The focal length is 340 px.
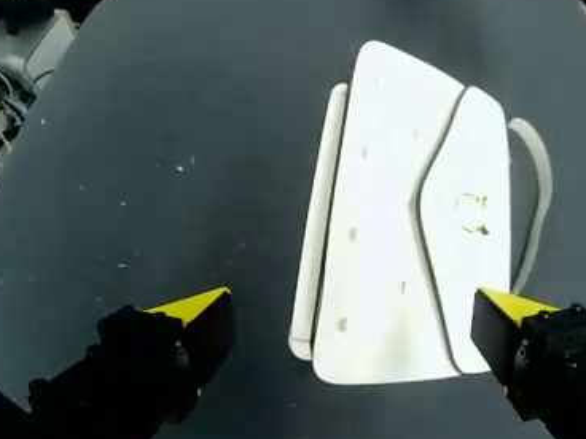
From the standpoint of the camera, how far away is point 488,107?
0.21 m

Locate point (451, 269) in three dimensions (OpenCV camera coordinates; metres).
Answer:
(0.086, 0.030, 0.171)

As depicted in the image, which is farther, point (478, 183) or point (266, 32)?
point (266, 32)

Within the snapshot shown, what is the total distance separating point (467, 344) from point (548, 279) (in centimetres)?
15.7

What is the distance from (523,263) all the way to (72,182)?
0.36 meters

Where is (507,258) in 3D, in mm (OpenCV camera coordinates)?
(135, 30, 185)

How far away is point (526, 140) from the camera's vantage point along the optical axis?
27.0cm

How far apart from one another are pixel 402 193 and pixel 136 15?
0.847ft

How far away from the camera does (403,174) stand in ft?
0.59

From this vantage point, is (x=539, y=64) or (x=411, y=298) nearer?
(x=411, y=298)

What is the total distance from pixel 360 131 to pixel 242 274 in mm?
111

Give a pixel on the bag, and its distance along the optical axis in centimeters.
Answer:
(406, 210), 17.6 centimeters

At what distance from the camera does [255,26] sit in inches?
9.60

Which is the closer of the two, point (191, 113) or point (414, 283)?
point (414, 283)

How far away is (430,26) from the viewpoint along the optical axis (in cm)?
27.9

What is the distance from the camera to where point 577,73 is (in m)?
0.33

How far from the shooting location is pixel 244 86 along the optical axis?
0.23 metres

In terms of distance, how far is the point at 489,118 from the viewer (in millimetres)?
205
